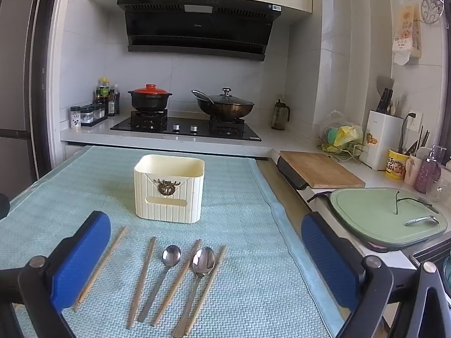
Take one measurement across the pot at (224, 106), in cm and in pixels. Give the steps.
Physical span ≈ 28.8 cm
Opposite edges: (199, 106), (252, 102)
Apparent span = √((252 - 199)² + (106 - 102)²) = 53 px
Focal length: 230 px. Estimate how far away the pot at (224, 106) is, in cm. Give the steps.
Depth = focal length × physical span / apparent span = 230 × 28.8 / 53 = 125.0 cm
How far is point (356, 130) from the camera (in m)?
0.87
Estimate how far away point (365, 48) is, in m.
0.85
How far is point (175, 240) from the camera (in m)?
0.47
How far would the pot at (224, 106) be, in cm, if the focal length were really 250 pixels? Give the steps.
Depth = focal length × physical span / apparent span = 250 × 28.8 / 53 = 135.8 cm
